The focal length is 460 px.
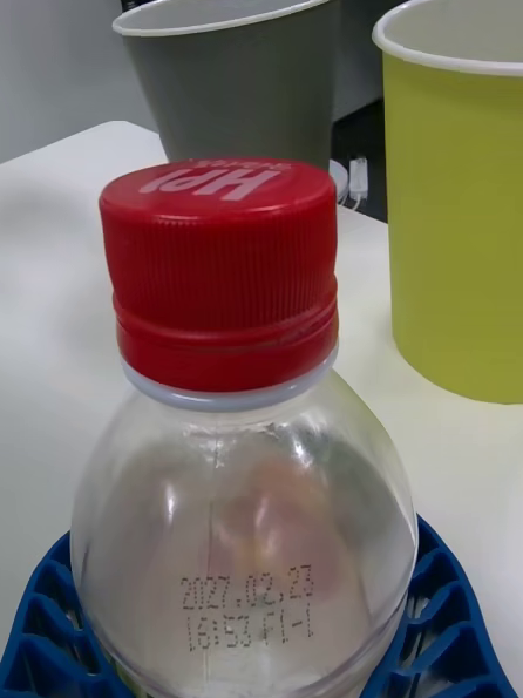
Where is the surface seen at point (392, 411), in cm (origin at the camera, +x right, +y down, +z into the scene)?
(10.1, 4.8, 36.1)

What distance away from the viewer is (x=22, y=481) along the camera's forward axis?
0.35 metres

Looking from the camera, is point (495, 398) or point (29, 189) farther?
point (29, 189)

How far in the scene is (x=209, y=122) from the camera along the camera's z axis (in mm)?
401

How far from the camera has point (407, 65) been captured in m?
0.23

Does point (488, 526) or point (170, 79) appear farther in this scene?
point (170, 79)

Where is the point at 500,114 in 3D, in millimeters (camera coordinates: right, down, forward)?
(105, -103, 204)

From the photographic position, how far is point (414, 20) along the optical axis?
29.7 centimetres

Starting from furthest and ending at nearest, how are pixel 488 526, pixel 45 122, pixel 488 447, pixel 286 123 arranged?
1. pixel 45 122
2. pixel 286 123
3. pixel 488 447
4. pixel 488 526

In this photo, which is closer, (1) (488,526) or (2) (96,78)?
(1) (488,526)

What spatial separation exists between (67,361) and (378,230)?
1.215 feet

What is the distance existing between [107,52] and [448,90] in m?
1.99

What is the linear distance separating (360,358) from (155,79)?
299 millimetres

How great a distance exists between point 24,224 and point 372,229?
506 millimetres

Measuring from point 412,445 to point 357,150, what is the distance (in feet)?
8.42

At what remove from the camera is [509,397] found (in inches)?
13.60

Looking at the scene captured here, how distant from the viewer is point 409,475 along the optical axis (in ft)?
1.05

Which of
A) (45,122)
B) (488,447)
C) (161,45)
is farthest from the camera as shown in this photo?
(45,122)

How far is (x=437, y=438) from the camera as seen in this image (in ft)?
1.11

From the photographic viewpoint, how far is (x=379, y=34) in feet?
0.83

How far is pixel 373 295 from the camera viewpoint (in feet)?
1.50

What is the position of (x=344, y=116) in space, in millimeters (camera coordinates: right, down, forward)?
(530, -1493, 2960)

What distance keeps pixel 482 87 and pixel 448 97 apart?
18 mm
